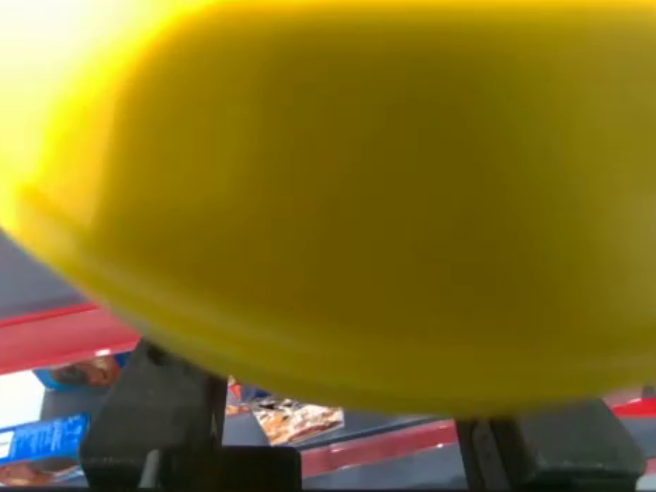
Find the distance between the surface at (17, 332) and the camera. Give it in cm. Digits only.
27.9

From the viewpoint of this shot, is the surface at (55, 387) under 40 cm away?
No

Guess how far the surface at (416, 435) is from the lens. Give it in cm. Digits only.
63.3

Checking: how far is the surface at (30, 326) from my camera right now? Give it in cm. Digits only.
28.0

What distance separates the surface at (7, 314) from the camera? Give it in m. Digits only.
0.278

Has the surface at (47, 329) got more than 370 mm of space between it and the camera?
No

